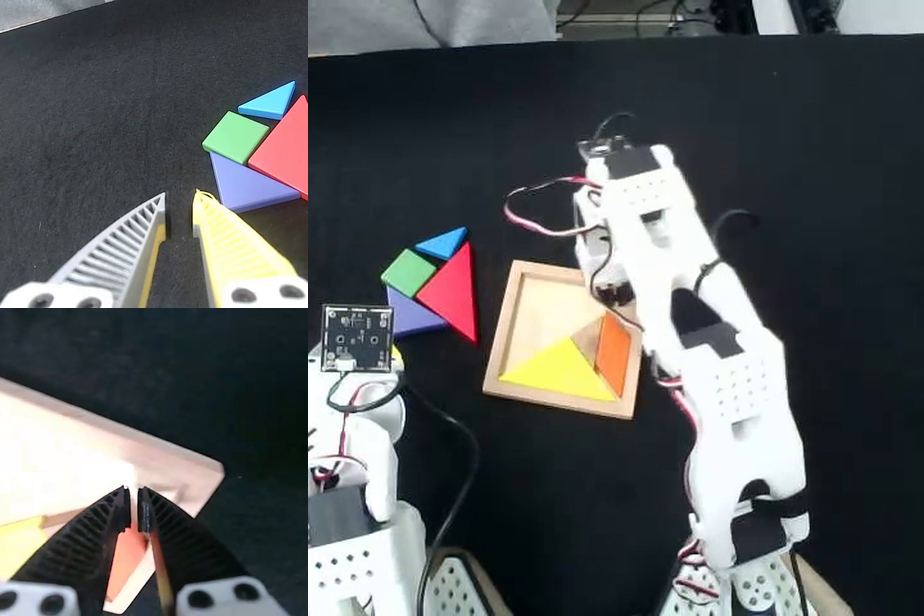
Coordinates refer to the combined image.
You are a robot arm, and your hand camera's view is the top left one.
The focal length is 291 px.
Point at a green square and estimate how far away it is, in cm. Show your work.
Position in the image: (236, 135)
Endpoints: (213, 129), (256, 146)
Size in pixels = sqrt((256 - 213)^2 + (146 - 129)^2) = 46 px
Real size: about 3.4 cm
Distance = focal length * real size / size in pixels = 291 * 3.4 / 46 = 21.5 cm
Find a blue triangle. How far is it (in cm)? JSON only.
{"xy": [268, 103], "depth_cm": 21.9}
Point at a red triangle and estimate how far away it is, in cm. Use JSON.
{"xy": [300, 157], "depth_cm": 18.8}
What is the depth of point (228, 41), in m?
0.281
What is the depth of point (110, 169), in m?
0.237
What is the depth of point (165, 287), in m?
0.176
